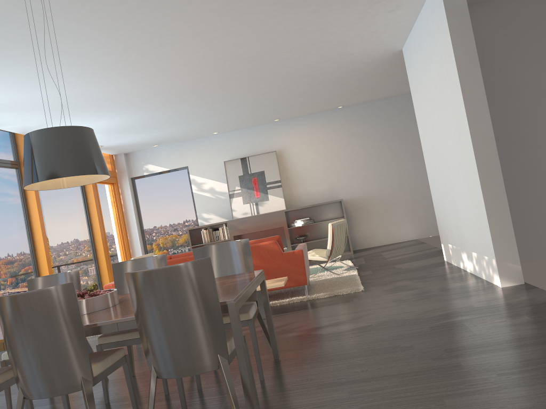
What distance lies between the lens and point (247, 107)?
8718 millimetres

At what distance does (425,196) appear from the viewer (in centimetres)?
1027

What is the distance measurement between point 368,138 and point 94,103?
5940 mm

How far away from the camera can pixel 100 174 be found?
3.18m

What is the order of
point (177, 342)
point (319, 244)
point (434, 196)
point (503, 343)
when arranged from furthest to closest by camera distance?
point (319, 244), point (434, 196), point (503, 343), point (177, 342)

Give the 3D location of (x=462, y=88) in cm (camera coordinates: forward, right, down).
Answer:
(468, 187, -111)

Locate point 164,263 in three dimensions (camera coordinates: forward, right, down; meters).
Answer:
(3.90, -0.89, 0.52)

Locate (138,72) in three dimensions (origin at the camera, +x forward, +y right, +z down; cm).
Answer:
(581, -165, -158)

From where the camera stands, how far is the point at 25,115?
6695 millimetres

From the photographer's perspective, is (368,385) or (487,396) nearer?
(487,396)

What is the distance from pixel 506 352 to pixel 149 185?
9.30 m

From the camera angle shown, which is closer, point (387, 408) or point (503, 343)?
point (387, 408)

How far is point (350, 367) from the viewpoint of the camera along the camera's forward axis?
3218 mm

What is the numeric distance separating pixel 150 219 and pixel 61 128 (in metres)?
8.15

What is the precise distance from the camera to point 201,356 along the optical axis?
7.94ft

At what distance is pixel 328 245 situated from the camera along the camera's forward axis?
278 inches

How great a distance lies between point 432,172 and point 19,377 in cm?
555

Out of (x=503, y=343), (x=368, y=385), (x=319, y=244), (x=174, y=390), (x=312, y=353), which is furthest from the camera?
(x=319, y=244)

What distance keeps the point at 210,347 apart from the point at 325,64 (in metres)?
5.41

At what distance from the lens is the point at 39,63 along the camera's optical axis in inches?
196

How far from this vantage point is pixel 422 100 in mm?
6359

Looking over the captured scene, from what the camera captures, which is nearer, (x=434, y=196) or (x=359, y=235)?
(x=434, y=196)

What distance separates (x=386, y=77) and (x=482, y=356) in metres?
6.39
